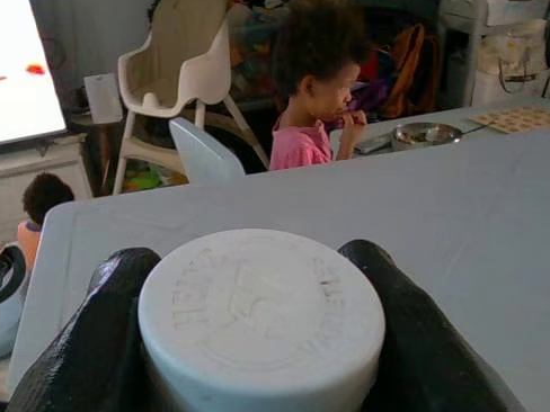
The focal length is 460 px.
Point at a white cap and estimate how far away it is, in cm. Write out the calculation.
Pixel: (263, 325)
Endpoints: (147, 350), (379, 350)
Span in the image = 379 - 147 = 232 px
Actual span ~ 3.2 cm
Distance = focal length * actual span / span in the image = 460 * 3.2 / 232 = 6.3 cm
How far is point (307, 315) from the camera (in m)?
0.07
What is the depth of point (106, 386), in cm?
5.8
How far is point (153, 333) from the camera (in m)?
0.07
